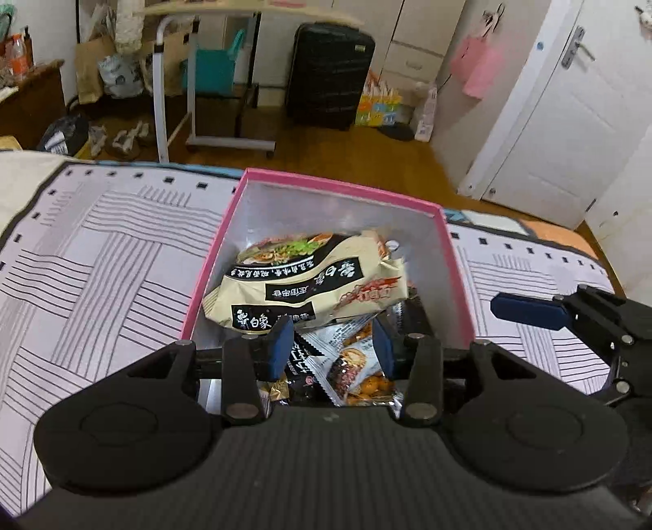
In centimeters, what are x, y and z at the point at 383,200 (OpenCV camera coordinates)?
(5.4, -5.2, 30.0)

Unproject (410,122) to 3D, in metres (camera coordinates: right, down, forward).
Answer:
(0.482, -0.770, 1.653)

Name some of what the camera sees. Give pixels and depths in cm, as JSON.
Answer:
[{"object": "striped bedspread", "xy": [102, 261], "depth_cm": 28.0}, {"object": "pink box", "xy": [456, 277], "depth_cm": 24.7}, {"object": "cream noodle pack", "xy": [309, 281], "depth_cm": 22.1}]

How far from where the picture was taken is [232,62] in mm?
1100

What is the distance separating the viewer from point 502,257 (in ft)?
1.42

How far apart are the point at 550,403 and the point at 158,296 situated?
0.32 m

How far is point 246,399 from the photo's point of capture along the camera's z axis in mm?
65

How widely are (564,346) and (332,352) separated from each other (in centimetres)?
37.0

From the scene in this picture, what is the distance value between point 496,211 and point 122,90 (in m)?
1.89

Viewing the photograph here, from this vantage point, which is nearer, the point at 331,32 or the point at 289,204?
the point at 289,204

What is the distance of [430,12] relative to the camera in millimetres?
1155

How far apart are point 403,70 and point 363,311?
164.5 cm

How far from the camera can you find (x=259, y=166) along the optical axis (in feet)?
3.75

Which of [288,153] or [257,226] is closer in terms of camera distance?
[257,226]

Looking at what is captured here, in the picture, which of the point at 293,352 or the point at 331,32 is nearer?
the point at 293,352

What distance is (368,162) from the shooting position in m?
1.34

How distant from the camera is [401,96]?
5.035 feet

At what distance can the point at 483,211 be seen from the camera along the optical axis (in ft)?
4.32
